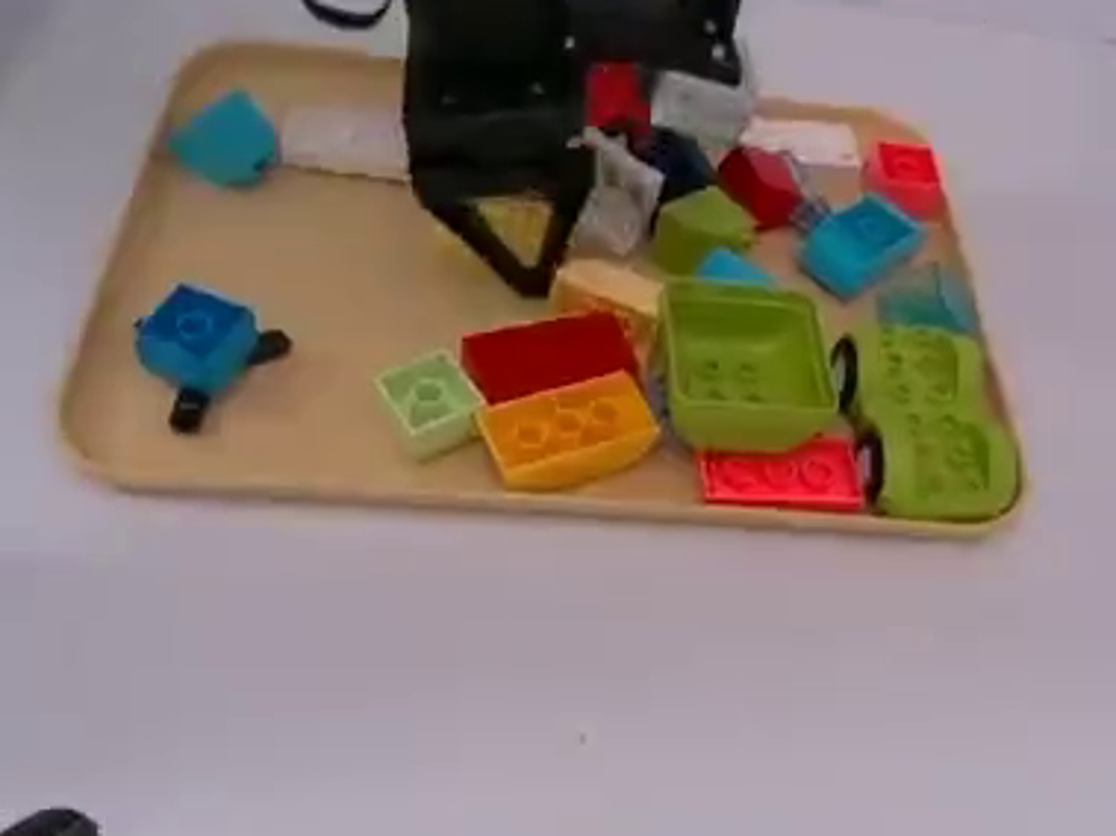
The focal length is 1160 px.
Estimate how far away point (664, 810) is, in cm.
37.8
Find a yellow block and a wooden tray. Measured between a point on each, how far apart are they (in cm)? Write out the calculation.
Yellow block: at (569, 434), depth ≈ 43.3 cm
Wooden tray: at (340, 263), depth ≈ 49.8 cm
Offset across the image ≈ 12.8 cm
Depth offset = 49.8 − 43.3 = 6.5 cm
Straight-line distance = √(offset across the image² + depth offset²) = √(12.8² + 6.5²) = 14.4 cm
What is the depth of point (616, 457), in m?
0.439
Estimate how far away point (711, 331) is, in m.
0.471
